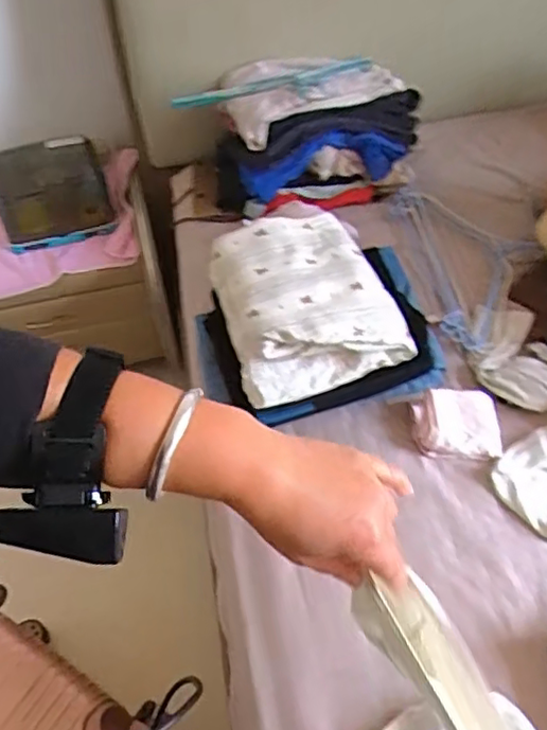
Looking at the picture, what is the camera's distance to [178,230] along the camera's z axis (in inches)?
51.17

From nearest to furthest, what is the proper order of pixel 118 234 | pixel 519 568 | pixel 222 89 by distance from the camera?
pixel 519 568, pixel 222 89, pixel 118 234

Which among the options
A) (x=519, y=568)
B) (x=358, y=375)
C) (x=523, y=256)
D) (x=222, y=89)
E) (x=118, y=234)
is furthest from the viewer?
(x=118, y=234)

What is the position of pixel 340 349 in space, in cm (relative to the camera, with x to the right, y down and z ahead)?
(8.6, -2.0, 83.4)

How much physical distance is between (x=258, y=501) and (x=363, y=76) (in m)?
0.983

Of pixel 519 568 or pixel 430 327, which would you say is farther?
pixel 430 327

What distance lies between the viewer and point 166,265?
146.7 cm

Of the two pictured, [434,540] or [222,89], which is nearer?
[434,540]

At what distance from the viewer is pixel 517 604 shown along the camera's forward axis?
2.403ft

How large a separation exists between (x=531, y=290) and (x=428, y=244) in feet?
0.637

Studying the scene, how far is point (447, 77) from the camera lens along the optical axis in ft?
4.583

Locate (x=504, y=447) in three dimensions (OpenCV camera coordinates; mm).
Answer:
(306, 110, 864)

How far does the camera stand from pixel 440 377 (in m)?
0.943

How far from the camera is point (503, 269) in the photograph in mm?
1043

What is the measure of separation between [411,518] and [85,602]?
27.98 inches

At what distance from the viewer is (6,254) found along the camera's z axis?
149.4 cm

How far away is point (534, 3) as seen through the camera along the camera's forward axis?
1.291 m

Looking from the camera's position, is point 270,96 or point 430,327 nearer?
point 430,327

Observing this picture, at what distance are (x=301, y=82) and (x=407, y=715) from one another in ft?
3.271

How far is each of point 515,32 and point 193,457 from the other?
135.0 centimetres

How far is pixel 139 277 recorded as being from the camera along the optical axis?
4.772 feet

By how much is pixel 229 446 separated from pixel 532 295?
80.2 cm

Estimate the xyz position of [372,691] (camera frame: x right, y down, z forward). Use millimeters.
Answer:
(102, 336, 673)
